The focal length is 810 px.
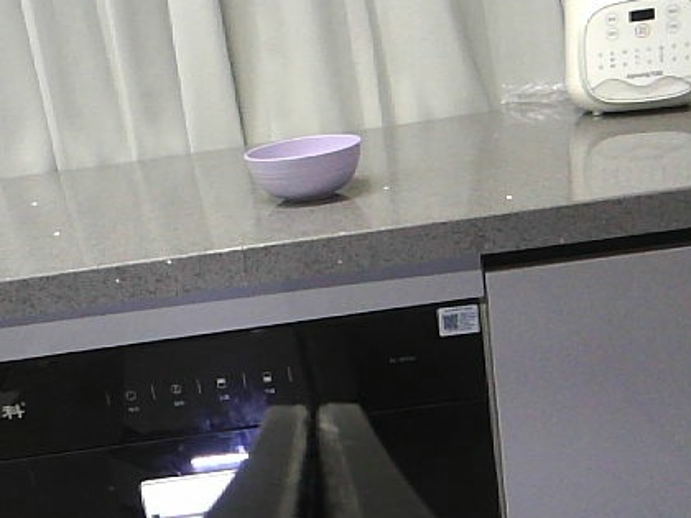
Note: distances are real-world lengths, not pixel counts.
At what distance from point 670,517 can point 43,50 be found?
3.682ft

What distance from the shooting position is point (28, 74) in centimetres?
135.5

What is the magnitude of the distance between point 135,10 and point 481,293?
0.821 meters

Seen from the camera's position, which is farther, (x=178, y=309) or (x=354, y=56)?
(x=354, y=56)

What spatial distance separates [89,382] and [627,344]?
21.21 inches

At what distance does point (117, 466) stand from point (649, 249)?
576mm

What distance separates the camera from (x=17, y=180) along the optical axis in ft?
4.437

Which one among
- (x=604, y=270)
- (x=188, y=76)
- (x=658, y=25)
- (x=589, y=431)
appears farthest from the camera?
(x=188, y=76)

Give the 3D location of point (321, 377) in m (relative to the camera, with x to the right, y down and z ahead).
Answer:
(-0.024, 0.121, 0.833)

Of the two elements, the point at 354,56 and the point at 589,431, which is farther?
the point at 354,56

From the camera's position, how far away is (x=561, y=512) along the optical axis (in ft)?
2.905

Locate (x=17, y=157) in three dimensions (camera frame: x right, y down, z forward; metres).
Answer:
(-0.559, -0.174, 1.388)

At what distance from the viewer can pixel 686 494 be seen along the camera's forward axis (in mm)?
879

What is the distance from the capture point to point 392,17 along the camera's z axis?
1346 mm

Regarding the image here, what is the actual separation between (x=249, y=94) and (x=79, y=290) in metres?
0.674

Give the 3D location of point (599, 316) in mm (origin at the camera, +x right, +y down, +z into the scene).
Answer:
(247, 56, 814)

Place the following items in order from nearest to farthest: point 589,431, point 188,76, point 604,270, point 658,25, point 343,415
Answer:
point 343,415 < point 604,270 < point 589,431 < point 658,25 < point 188,76

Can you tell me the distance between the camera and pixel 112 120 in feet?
4.531

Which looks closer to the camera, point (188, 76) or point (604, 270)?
point (604, 270)

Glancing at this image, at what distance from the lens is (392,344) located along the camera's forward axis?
82.5 centimetres

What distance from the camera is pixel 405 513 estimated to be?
0.088 metres

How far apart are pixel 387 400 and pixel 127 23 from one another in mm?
811

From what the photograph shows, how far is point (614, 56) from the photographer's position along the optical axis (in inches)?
44.49
